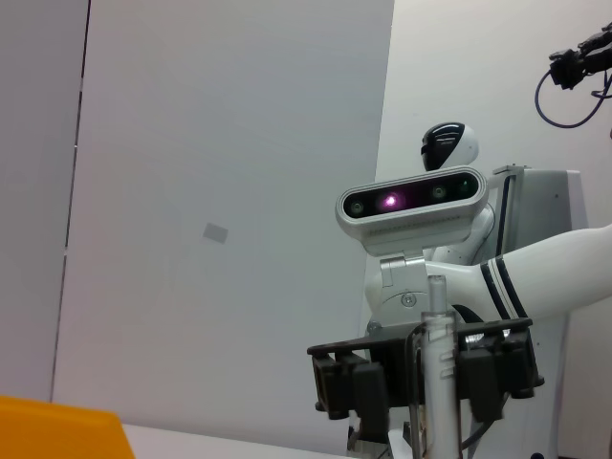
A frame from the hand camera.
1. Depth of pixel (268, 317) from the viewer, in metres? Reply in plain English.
That's 0.771 m.
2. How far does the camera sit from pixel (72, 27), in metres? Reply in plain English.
The camera is 0.730 m from pixel (72, 27).
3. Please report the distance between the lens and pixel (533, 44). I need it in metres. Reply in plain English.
Roughly 2.431 m from the viewpoint.
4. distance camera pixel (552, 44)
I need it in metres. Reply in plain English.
Estimated at 2.429 m.
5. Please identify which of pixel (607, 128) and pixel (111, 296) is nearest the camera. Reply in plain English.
Pixel (111, 296) is nearer the lens.
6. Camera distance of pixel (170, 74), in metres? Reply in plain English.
Around 0.763 m.
